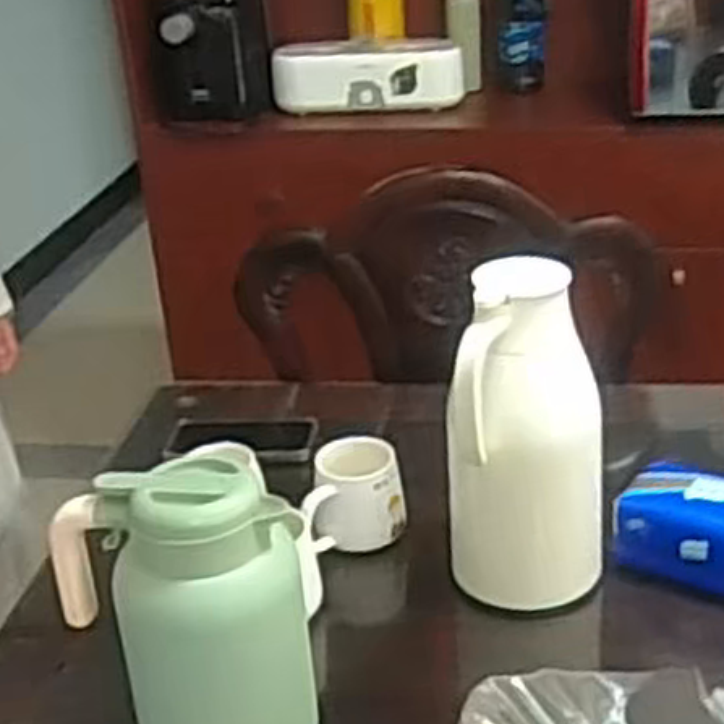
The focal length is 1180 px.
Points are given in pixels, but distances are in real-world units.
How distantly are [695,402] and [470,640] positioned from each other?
28.31 inches

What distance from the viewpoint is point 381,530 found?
47.04 inches

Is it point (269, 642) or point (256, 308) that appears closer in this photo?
point (269, 642)

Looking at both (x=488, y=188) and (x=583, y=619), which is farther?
(x=488, y=188)

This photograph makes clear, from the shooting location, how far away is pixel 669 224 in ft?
7.146

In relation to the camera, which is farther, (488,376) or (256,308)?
(256,308)

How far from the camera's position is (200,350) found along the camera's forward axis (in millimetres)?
2333

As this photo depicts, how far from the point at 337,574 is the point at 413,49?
1.291 m

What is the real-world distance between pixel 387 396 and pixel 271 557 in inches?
30.84

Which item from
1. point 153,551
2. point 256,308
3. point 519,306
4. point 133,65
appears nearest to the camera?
point 153,551

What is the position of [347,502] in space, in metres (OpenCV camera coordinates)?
(-0.014, 0.139, 1.175)

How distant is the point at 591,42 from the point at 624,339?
0.916 meters

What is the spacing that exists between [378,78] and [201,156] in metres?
0.362

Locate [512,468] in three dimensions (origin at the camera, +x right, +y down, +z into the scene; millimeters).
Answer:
(133, 94, 1035)

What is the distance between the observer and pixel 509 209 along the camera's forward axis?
1.566 meters

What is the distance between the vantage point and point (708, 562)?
107.9 centimetres

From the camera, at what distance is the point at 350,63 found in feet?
7.105

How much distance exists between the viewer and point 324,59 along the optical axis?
85.03 inches

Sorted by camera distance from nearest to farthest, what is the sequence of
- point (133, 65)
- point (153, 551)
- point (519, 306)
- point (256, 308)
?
point (153, 551) < point (519, 306) < point (256, 308) < point (133, 65)

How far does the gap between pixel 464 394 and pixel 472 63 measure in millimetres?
1536

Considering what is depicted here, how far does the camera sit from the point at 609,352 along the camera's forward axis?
1.575 m

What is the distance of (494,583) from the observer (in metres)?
1.104

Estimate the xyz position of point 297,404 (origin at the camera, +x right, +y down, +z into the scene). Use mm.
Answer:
(-86, 57, 1612)
